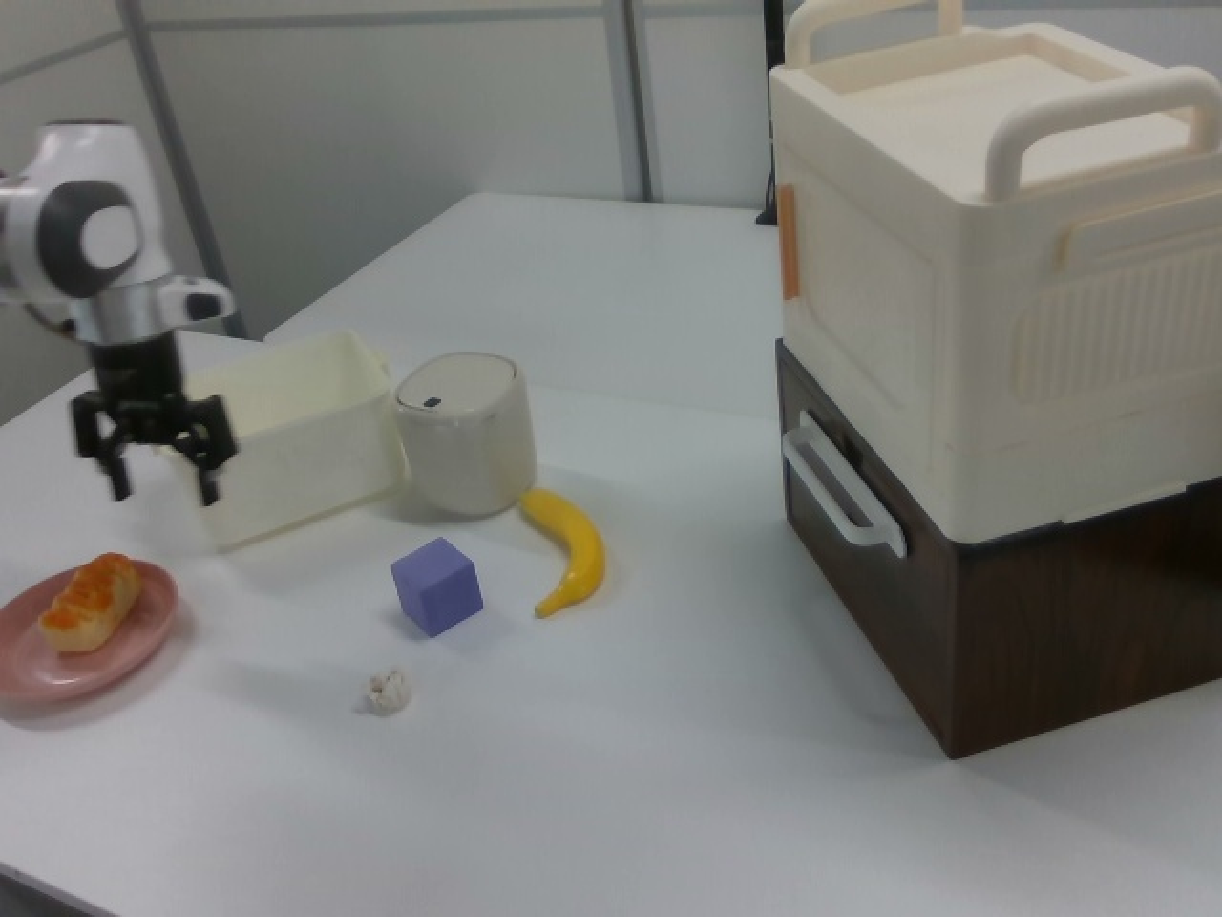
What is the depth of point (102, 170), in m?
0.93
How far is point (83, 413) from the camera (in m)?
1.07
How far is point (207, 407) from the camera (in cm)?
103.7
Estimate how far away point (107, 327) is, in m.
0.99
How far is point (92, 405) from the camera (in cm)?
106.9
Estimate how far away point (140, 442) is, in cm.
106.6
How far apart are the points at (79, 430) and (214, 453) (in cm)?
13.7
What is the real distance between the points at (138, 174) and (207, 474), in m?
0.27
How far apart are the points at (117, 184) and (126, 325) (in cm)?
11.9
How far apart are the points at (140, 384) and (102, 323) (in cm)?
6.2
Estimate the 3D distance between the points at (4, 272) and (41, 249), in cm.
3.9
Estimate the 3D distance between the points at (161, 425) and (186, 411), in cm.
2.5
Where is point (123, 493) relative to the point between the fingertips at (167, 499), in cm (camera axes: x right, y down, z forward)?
-4.3, -0.5, 0.3
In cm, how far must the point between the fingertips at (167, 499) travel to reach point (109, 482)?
5.6
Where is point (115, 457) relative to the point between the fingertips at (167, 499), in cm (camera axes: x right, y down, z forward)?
-4.5, -4.0, -0.9
